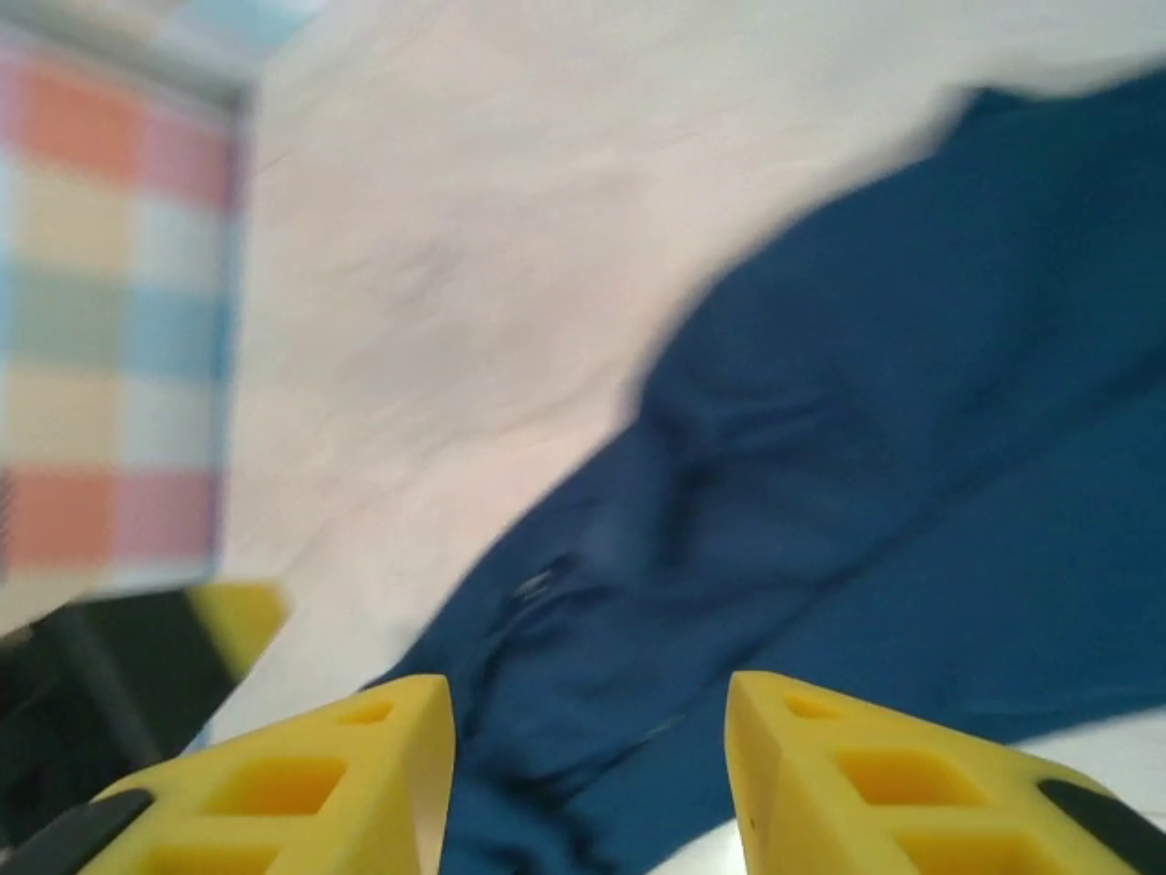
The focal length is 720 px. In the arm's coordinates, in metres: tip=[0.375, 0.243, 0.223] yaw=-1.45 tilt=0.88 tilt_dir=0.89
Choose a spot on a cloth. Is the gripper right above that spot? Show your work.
Cloth: at (880, 482)
Going straight down, the gripper lands at: (956, 596)
Gap right in the picture ≈ -0.021 m
Gap up in the picture ≈ 0.040 m
Picture right, in the arm's axes = (cos(yaw), sin(yaw)) = (cos(-1.45), sin(-1.45)) = (0.121, -0.993)
Picture up, in the arm's axes = (-sin(yaw), cos(yaw)) = (0.993, 0.121)
Move = gap right * picture right + gap up * picture up = -0.021 * (0.121, -0.993) + 0.040 * (0.993, 0.121) = (0.037, 0.026) m
Goal = tip + move = (0.375, 0.243) + (0.037, 0.026) = (0.412, 0.269) m
Distance to move = sqrt(0.037^2 + 0.026^2) = 0.045 m
Lined up (within 0.02 m)? 0.045 >= 0.02, so no
